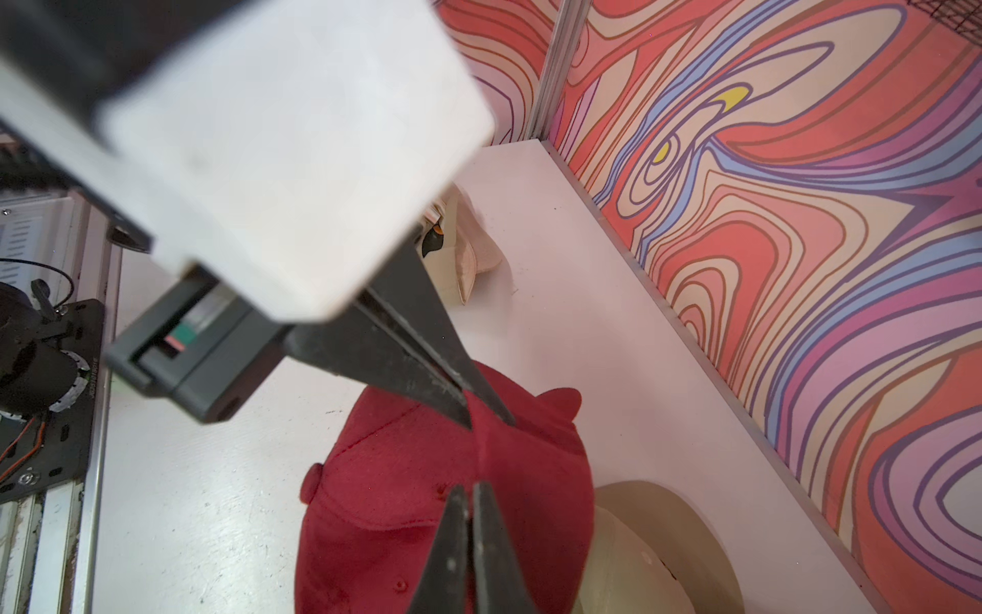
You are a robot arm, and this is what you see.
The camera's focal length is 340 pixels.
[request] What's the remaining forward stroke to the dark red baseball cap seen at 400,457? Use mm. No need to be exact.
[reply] 40
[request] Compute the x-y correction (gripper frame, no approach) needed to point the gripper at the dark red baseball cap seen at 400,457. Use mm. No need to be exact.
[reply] left 32 and down 30
